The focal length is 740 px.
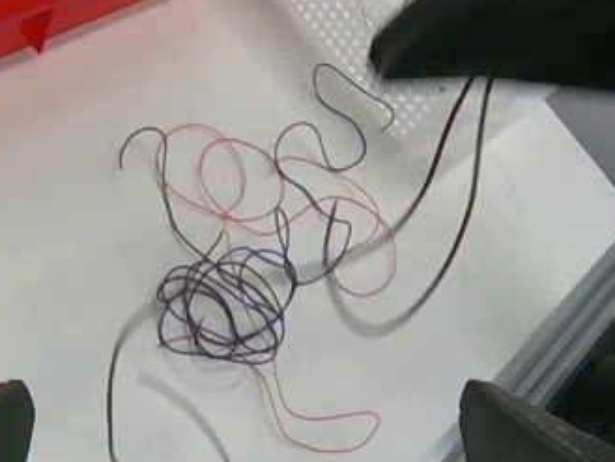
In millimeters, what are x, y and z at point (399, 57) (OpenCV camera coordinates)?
(25, -48, 214)

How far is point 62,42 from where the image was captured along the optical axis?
55.8 centimetres

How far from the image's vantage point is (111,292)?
480 mm

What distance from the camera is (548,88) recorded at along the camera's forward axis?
22.8cm

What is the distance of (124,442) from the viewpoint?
0.436m

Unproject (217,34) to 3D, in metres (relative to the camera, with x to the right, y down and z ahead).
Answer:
(-0.077, -0.166, 0.642)

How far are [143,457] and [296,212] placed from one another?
23.7 centimetres

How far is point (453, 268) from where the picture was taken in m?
0.652

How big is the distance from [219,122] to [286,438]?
25.7cm

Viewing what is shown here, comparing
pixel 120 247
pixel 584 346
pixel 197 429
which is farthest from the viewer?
pixel 584 346

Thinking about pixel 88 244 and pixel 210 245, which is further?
pixel 210 245

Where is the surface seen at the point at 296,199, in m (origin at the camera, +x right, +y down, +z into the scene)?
(-0.010, -0.025, 0.598)

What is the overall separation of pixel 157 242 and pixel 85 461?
0.164 metres

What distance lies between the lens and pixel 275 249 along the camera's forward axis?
1.851ft

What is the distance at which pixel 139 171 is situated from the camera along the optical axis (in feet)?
1.760

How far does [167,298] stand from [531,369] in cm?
33.2

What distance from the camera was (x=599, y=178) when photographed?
2.716ft

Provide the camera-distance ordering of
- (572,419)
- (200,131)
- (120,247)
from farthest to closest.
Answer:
(572,419) > (200,131) > (120,247)

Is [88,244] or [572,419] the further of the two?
[572,419]

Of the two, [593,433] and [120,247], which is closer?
[120,247]

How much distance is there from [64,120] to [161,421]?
22.8 cm

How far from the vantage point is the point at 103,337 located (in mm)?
462

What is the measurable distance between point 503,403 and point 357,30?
551mm
